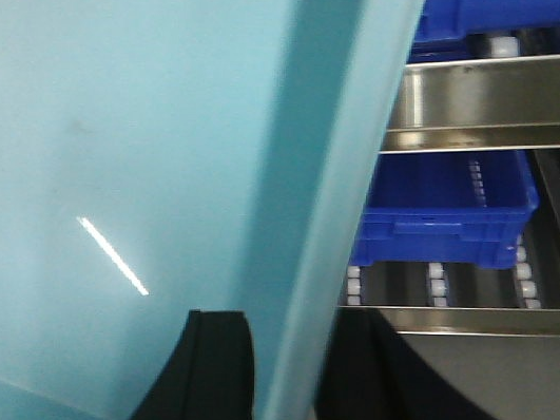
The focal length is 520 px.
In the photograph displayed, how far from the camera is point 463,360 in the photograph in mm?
984

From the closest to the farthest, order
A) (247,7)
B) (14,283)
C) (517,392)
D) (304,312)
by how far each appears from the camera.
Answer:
(304,312)
(247,7)
(14,283)
(517,392)

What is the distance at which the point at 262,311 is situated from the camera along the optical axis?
0.16 m

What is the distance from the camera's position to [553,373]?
3.167 feet

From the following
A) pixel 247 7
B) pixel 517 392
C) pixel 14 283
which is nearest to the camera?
pixel 247 7

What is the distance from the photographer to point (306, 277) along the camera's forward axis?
0.368 feet

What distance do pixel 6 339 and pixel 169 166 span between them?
9.2 cm

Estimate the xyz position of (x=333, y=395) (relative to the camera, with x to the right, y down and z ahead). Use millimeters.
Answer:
(9, 31, 87)

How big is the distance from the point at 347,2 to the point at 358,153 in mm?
45

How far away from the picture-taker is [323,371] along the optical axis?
0.10 m

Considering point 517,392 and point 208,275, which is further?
point 517,392

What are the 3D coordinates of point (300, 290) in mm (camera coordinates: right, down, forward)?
(4, 17, 110)

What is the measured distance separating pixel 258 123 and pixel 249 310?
2.35 inches

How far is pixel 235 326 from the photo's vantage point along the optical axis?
10.0cm

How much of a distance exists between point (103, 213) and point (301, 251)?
2.90 inches

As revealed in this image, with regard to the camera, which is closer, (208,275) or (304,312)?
(304,312)

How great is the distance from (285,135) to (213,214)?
3.5 cm

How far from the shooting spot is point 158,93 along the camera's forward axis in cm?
16.2

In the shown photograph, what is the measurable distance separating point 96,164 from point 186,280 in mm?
48

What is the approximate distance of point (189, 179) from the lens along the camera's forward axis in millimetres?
168

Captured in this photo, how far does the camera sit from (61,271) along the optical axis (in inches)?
7.10

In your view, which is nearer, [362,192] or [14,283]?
[362,192]

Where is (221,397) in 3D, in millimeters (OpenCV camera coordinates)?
(-9, 29, 81)
